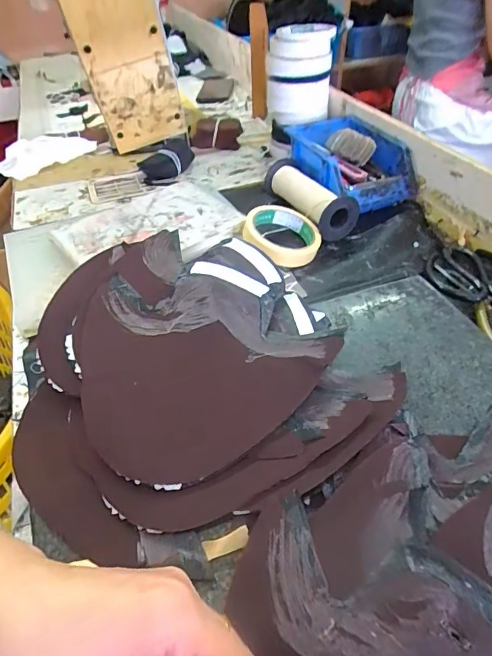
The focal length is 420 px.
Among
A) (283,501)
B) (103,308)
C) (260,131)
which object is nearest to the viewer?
(283,501)

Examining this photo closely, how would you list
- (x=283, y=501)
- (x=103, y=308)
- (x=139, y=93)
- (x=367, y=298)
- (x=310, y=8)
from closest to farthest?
1. (x=283, y=501)
2. (x=103, y=308)
3. (x=367, y=298)
4. (x=139, y=93)
5. (x=310, y=8)

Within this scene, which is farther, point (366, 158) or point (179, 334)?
point (366, 158)

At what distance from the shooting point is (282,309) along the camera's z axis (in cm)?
36.8

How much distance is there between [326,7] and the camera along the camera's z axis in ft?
5.992

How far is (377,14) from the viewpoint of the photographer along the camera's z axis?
7.276ft

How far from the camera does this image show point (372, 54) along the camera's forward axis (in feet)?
7.842

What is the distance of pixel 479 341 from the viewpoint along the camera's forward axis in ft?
1.266

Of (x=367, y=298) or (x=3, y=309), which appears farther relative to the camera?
(x=3, y=309)

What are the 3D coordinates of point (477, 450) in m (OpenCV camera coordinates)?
(0.165, 0.087, 0.298)

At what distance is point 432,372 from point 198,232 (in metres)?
0.310

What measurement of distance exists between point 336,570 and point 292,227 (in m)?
0.426

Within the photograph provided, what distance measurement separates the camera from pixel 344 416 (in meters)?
0.297

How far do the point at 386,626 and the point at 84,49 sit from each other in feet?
2.658

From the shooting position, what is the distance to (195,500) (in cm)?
26.8

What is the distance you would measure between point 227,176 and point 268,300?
41.6 cm

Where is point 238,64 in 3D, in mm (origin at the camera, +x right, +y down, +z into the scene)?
(-21, -763, 1208)

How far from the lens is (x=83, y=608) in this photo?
0.166m

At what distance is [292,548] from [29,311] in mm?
365

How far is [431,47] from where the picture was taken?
150.6 cm

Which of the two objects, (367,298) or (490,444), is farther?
(367,298)

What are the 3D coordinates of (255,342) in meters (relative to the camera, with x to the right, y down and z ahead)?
(0.008, 0.012, 0.336)

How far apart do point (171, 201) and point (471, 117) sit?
147.1cm
